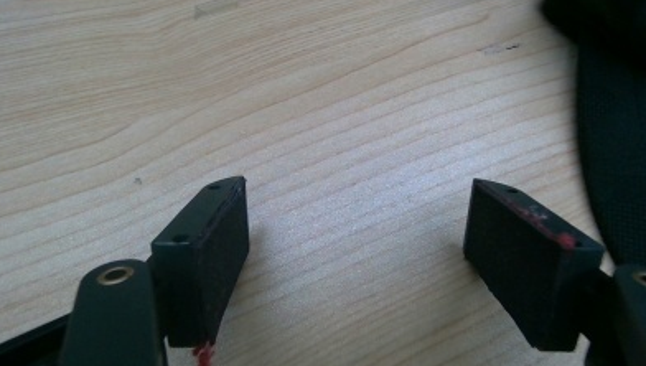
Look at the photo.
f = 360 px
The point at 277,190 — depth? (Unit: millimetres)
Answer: 117 millimeters.
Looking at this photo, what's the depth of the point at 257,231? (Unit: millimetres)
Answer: 110 millimeters.
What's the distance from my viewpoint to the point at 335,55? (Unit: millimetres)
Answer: 149 millimeters.
